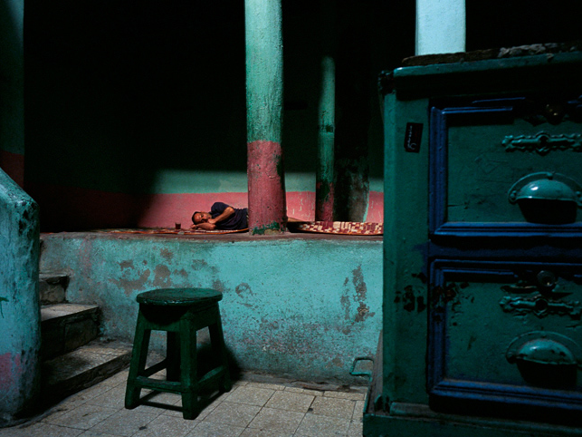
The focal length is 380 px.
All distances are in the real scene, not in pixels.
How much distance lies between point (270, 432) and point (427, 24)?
2664 mm

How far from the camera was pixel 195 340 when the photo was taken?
220cm

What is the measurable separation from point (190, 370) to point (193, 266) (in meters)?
0.84

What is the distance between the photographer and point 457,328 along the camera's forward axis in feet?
3.26

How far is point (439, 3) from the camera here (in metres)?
2.48

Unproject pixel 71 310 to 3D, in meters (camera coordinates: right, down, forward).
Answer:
(-1.63, 0.69, 2.91)

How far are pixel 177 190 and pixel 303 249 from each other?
4621mm

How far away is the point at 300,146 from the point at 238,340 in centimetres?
409

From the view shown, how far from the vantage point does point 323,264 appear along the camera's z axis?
2541mm

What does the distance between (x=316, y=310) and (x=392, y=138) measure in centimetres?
176

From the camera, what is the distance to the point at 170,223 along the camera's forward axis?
263 inches

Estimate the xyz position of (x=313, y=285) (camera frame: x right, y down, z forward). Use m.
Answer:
(0.15, 0.45, 2.56)

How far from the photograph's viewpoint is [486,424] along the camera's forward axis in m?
0.94

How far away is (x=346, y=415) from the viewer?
7.09 ft

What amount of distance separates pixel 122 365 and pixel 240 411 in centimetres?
113

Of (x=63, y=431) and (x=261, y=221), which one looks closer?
(x=63, y=431)

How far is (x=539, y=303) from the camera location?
3.06 feet

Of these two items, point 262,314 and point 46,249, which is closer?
point 262,314

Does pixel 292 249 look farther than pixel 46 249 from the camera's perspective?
No

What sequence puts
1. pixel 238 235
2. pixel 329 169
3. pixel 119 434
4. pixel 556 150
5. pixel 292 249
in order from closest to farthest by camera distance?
pixel 556 150
pixel 119 434
pixel 292 249
pixel 238 235
pixel 329 169

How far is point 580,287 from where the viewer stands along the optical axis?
0.91 meters

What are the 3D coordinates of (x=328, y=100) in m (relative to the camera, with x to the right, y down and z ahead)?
(0.51, -1.63, 5.25)

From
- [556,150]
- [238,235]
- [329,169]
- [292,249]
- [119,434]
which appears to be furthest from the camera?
[329,169]
